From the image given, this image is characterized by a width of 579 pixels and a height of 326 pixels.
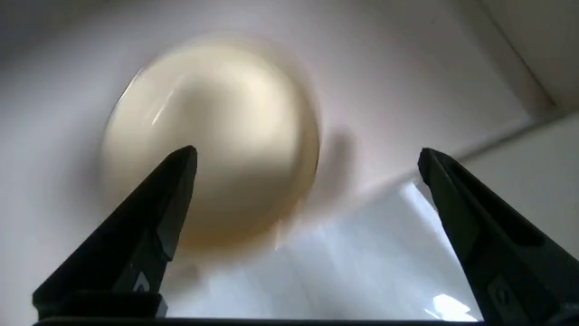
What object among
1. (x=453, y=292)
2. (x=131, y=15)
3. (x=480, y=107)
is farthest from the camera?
(x=453, y=292)

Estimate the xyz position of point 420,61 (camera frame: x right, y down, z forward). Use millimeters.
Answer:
(95, -73, 214)

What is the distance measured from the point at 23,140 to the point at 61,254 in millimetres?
112

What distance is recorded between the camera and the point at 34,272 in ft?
0.779

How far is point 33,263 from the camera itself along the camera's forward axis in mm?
239

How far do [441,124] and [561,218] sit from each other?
12.4cm

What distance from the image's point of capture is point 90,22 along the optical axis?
27.2cm

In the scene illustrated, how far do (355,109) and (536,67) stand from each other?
11.2cm

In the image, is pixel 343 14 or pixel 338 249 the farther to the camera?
pixel 338 249

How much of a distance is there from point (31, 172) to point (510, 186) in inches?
16.43

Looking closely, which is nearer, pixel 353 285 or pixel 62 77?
pixel 62 77

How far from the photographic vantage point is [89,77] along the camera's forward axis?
0.268 metres

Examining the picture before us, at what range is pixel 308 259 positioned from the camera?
0.590m

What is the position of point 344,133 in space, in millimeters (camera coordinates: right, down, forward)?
(40, -21, 216)

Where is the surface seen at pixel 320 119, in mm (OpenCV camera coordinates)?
(24, -32, 222)

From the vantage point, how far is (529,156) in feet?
0.700

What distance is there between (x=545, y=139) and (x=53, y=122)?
38.8 cm

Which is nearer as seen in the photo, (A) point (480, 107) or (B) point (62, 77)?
(A) point (480, 107)

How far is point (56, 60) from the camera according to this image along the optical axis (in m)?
0.274

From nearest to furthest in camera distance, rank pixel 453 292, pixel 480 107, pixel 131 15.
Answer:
pixel 480 107, pixel 131 15, pixel 453 292

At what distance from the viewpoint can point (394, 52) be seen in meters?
0.219

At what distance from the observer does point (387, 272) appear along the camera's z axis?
559 mm

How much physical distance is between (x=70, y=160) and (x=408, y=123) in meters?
0.279
